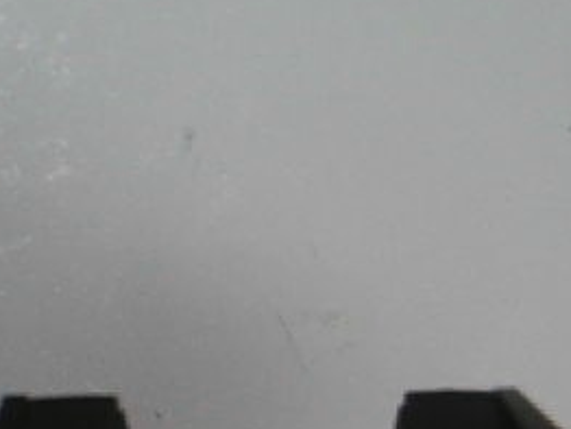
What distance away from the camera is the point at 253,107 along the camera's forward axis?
0.299 m

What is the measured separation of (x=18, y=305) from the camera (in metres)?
0.275

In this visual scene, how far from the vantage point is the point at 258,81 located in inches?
11.89

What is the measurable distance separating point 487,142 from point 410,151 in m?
0.022

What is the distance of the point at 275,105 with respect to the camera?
300mm

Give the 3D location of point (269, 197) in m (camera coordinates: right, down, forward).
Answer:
(-0.004, -0.005, 0.292)

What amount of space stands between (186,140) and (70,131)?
0.032m

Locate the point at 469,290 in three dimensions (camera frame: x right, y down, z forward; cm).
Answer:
(4.9, 2.0, 29.2)

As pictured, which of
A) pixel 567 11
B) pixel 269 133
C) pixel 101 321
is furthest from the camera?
pixel 567 11

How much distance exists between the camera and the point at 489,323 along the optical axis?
0.290 meters

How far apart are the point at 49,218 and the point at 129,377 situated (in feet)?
0.156

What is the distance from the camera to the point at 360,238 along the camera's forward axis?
292mm

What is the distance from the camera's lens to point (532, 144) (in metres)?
0.307

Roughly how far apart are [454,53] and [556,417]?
0.346 ft

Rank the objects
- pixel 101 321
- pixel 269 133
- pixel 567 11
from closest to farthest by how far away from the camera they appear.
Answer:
pixel 101 321 → pixel 269 133 → pixel 567 11

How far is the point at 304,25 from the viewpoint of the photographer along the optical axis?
309 mm

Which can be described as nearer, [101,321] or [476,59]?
[101,321]

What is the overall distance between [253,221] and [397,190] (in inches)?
1.62

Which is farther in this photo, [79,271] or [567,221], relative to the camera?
[567,221]

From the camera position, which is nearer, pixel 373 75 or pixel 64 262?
pixel 64 262

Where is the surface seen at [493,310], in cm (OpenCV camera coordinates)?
(5.6, 2.6, 29.1)

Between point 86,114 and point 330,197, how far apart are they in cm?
7.1

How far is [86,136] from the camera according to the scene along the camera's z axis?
0.953 ft
